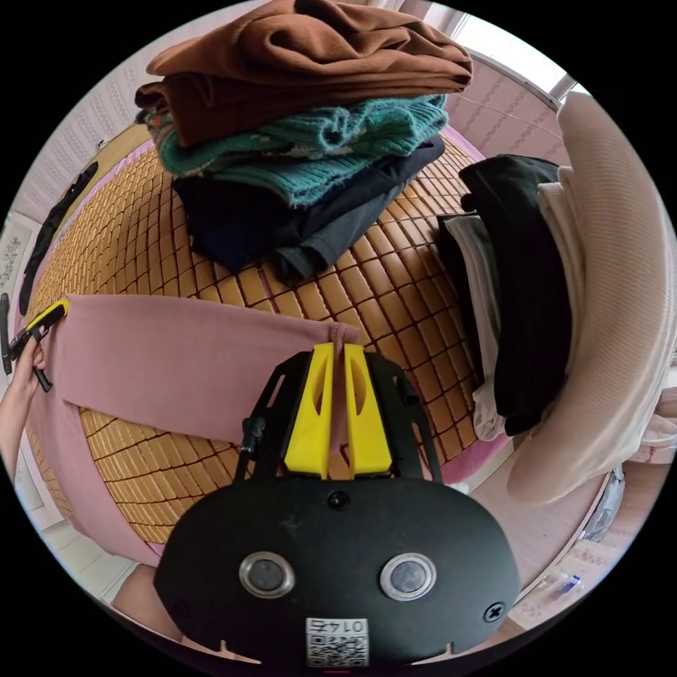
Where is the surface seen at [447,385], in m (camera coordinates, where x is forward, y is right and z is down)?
(0.180, 0.113, 0.041)

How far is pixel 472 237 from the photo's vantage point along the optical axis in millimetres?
141

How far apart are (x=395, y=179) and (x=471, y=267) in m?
0.123

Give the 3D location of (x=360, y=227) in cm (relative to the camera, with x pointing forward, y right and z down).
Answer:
(17.7, 2.4, -11.7)

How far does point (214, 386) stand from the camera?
15.7cm

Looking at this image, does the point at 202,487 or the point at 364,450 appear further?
the point at 202,487

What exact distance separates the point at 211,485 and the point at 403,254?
12.45 inches

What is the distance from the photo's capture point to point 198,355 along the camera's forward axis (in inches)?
6.18

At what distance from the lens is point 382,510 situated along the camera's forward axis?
0.041 meters

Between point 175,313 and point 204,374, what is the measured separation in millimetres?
68

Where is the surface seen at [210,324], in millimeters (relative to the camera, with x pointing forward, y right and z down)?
(159, -115, -19)

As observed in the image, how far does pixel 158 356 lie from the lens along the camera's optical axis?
0.497ft

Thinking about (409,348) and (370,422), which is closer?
(370,422)

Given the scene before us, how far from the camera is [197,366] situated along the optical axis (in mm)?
156

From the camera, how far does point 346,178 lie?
14.3cm

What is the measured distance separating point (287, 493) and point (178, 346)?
181 millimetres

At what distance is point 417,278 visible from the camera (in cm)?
18.9

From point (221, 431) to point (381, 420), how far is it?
15.8 centimetres

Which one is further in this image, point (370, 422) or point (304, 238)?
point (304, 238)

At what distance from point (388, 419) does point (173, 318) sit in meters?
0.207

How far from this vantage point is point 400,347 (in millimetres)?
180
